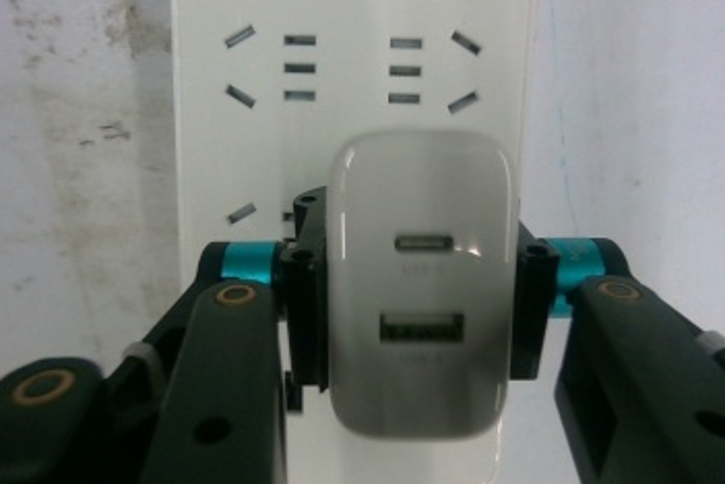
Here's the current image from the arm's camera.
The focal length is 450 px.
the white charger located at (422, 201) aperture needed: 1.4 inches
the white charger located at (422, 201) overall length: 2.3 inches
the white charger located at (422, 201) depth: 3.3 inches
